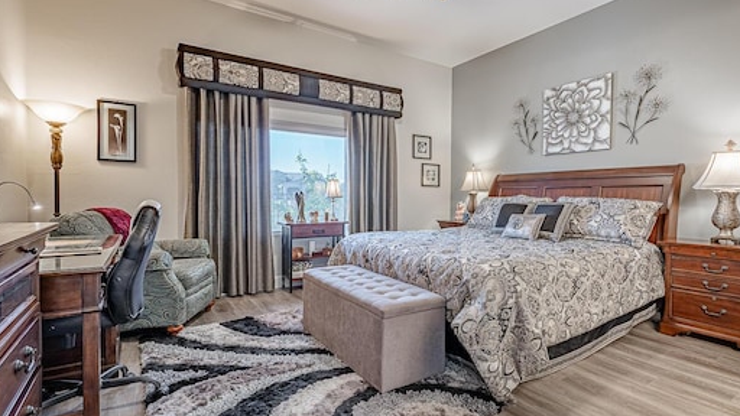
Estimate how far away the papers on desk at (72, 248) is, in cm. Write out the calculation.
Edge pixels: (42, 250), (103, 247)
Actual size ≈ 34.5 cm
Size in the image = sqrt((103 - 42)^2 + (250 - 247)^2) = 61 px
Focal length ≈ 380 px
Distance = focal length * actual size / size in the image = 380 * 34.5 / 61 = 214.9 cm
